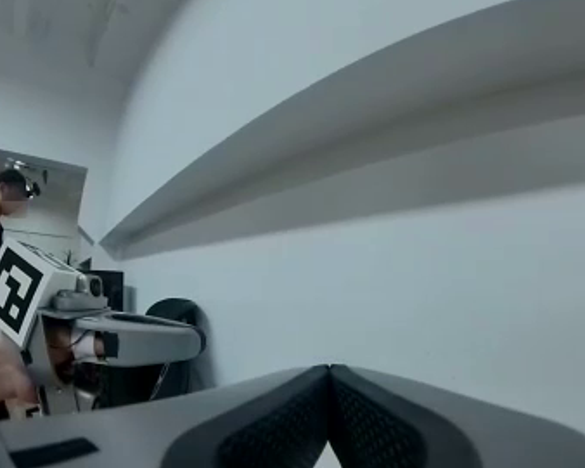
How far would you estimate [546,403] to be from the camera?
7.88 inches

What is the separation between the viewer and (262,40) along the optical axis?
1.566 feet

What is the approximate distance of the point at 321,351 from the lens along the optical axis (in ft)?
1.567

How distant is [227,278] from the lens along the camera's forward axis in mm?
751

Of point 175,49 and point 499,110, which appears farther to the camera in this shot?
point 175,49

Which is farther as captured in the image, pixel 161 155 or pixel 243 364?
pixel 161 155

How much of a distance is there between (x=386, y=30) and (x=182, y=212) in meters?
1.000

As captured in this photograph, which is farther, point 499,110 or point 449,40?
point 499,110

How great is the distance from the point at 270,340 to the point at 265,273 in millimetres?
159

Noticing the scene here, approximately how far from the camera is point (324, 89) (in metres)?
0.350

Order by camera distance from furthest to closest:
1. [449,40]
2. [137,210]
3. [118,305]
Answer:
[118,305] → [137,210] → [449,40]

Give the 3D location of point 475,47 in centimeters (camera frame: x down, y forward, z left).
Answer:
(-22.9, 22.9, -20.9)

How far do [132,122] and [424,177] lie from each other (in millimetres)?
1923

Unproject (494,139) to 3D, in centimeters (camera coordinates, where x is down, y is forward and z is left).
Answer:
(-14.3, 30.1, -28.8)

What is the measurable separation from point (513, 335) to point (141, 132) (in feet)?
5.295

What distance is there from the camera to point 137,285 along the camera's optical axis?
1536 mm

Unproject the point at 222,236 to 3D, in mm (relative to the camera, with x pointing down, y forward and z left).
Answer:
(7, 802, 215)

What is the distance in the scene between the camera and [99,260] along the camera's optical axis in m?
2.384

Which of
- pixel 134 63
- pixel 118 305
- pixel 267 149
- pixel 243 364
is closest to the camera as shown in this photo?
pixel 267 149

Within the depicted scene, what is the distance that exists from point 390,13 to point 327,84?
4.95 inches

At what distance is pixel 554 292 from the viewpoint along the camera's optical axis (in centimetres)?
22.3

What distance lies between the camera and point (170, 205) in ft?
3.283

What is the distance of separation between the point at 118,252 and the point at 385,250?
2.463 meters
